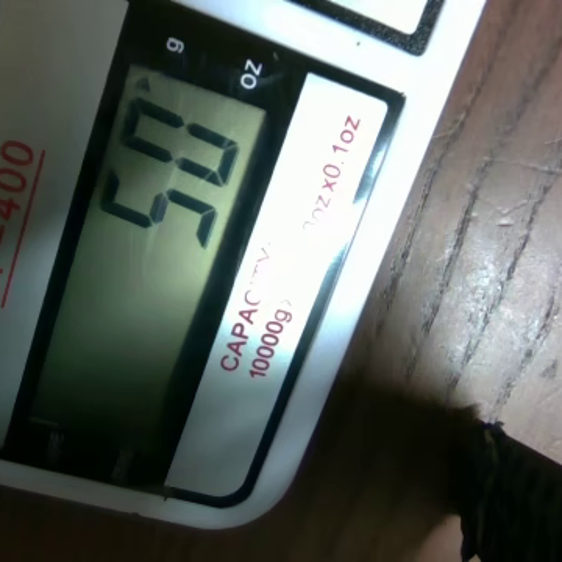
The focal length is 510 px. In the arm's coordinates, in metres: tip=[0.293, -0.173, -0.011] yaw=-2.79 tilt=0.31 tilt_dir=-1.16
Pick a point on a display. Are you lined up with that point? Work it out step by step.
Display: pixel (169, 184)
Going straight down, the gripper lands at: (217, 461)
Offset right in the image ≈ -0.007 m
Offset up in the image ≈ 0.051 m
Image right, in the arm's axes = (cos(yaw), sin(yaw)) = (cos(-2.79), sin(-2.79)) = (-0.939, -0.344)
Image up, in the arm's axes = (-sin(yaw), cos(yaw)) = (0.344, -0.939)
Move = offset right × image right + offset up × image up = -0.007 × (-0.939, -0.344) + 0.051 × (0.344, -0.939) = (0.024, -0.045) m
New position = tip + move = (0.293, -0.173) + (0.024, -0.045) = (0.317, -0.218) m
Length of the move = √(0.024² + (-0.045)²) = 0.051 m
Lined up (within 0.02 m)? 0.051 ≥ 0.02, so no
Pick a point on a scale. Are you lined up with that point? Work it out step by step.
Scale: pixel (49, 322)
Going straight down, the gripper lands at: (217, 461)
Offset right in the image ≈ -0.024 m
Offset up in the image ≈ 0.031 m
Image right, in the arm's axes = (cos(yaw), sin(yaw)) = (cos(-2.79), sin(-2.79)) = (-0.939, -0.344)
Image up, in the arm's axes = (-sin(yaw), cos(yaw)) = (0.344, -0.939)
Move = offset right × image right + offset up × image up = -0.024 × (-0.939, -0.344) + 0.031 × (0.344, -0.939) = (0.033, -0.021) m
New position = tip + move = (0.293, -0.173) + (0.033, -0.021) = (0.326, -0.194) m
Length of the move = √(0.033² + (-0.021)²) = 0.039 m
Lined up (within 0.02 m)? 0.039 ≥ 0.02, so no
